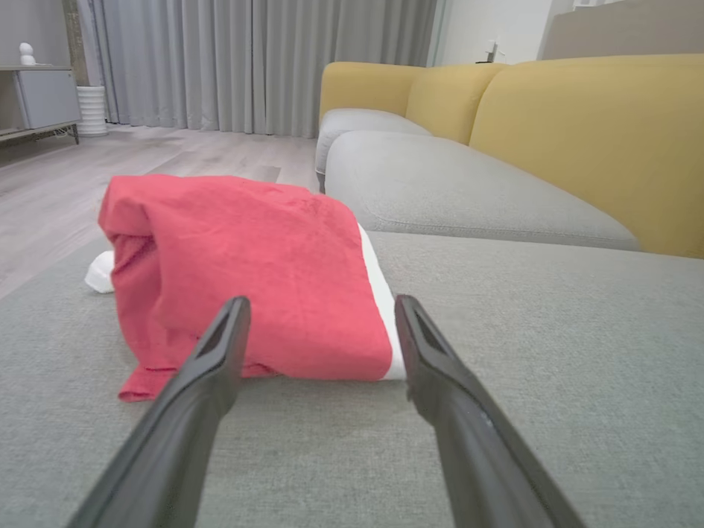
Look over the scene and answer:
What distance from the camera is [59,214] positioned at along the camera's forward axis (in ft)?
4.382

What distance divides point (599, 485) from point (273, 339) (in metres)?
0.182

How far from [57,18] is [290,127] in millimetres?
1935

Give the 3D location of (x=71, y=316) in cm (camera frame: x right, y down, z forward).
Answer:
(-21.6, 4.0, 25.8)

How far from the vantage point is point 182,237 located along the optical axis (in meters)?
0.173

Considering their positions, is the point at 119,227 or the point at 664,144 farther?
the point at 664,144

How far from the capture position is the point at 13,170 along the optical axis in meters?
1.741

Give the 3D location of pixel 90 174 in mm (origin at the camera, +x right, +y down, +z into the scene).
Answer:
(-1371, -474, 1799)

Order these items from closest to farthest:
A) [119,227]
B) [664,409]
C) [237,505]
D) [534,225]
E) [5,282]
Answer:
[237,505] → [119,227] → [664,409] → [534,225] → [5,282]

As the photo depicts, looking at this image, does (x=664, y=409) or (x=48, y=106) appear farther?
(x=48, y=106)

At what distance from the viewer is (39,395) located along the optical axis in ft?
0.625

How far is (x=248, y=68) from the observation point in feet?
10.733

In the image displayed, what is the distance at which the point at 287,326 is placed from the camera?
18.6 cm

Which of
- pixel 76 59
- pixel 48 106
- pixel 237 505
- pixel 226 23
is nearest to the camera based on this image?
pixel 237 505

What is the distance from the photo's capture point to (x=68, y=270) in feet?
1.070

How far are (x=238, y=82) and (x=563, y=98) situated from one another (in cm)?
302.0

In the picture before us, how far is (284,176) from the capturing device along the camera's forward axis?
6.966 feet

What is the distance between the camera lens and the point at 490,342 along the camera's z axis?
0.886 feet

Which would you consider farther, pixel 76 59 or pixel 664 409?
pixel 76 59

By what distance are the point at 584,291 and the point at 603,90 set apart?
83.2cm

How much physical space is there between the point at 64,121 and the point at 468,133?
8.037 ft

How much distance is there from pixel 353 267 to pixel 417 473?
144 mm

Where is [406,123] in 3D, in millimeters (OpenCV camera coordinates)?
(295, -773, 2057)
